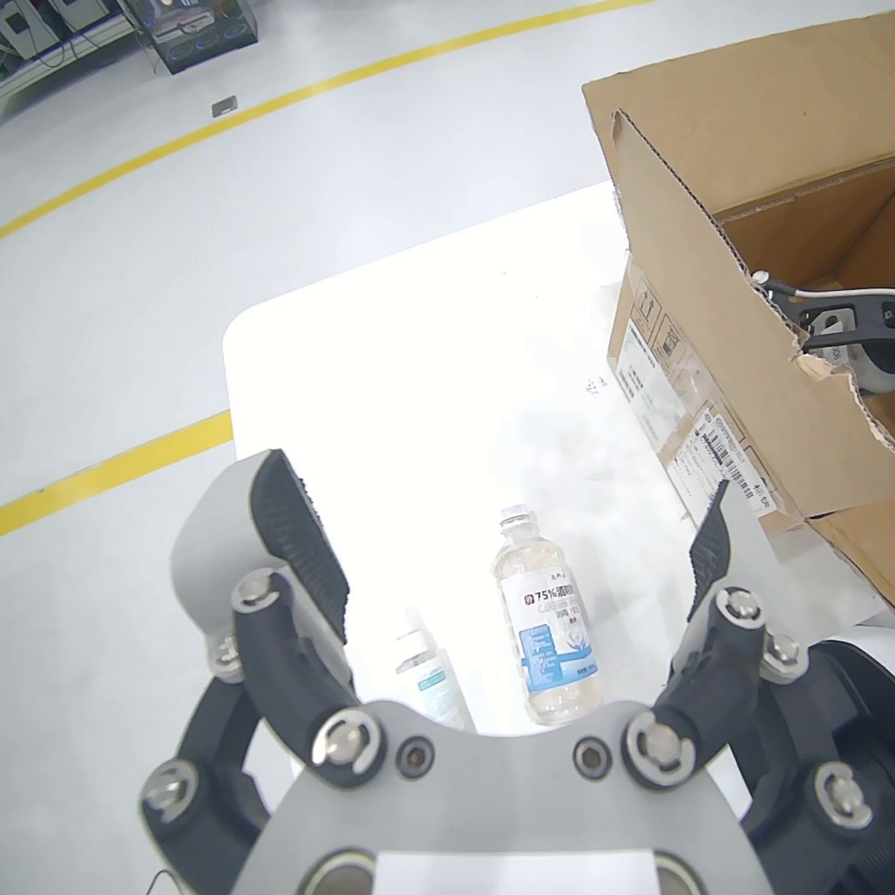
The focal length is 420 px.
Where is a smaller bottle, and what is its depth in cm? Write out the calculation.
Location: (432, 691)
Opposite edges: (402, 684), (450, 665)
Size in the image = sqrt((450 - 402)^2 + (684 - 665)^2) = 52 px
True size ≈ 4.3 cm
Distance = focal length * true size / size in the image = 420 * 4.3 / 52 = 34.7 cm
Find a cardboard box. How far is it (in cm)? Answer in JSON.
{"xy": [785, 154], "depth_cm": 31.8}
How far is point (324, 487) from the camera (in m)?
0.451
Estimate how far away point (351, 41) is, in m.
1.972
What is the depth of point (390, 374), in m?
0.490
